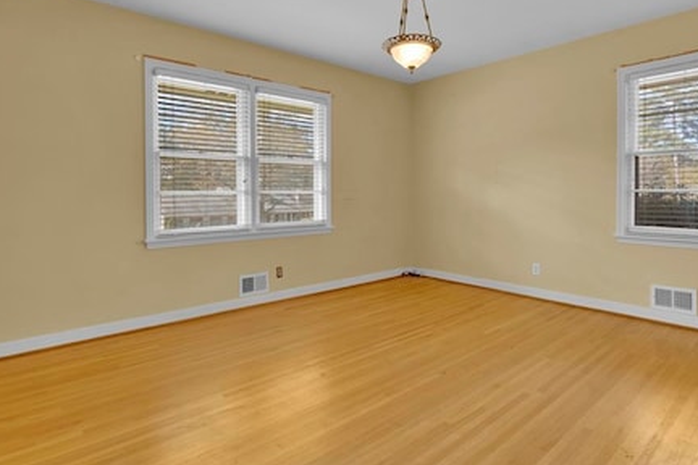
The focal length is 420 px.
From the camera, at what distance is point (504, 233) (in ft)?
16.4

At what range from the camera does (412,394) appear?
260 centimetres

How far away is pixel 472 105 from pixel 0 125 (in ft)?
15.3

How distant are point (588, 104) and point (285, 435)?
406 cm

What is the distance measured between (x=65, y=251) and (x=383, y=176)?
12.0ft

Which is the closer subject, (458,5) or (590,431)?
(590,431)

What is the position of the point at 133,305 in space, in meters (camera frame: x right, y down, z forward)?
(-1.88, 0.62, 3.87)

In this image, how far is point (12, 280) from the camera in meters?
3.30

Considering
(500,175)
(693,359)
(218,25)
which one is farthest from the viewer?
(500,175)

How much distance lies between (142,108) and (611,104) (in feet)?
14.5

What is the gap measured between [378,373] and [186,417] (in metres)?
1.18

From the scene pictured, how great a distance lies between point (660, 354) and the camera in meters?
3.12

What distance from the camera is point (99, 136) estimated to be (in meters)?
3.58

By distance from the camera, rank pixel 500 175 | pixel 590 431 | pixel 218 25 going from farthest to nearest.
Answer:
pixel 500 175 > pixel 218 25 > pixel 590 431

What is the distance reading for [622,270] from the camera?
13.2 feet

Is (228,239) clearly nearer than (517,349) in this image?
No

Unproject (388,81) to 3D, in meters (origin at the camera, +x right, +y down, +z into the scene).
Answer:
(0.56, -2.12, 5.65)

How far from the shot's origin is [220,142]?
4251 millimetres

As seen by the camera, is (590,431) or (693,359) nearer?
(590,431)

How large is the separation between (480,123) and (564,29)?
4.84 feet

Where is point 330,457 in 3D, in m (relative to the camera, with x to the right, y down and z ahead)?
(-0.08, 1.01, 2.03)

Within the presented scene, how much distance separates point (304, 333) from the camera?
3.73 m

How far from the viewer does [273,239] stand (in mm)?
4742
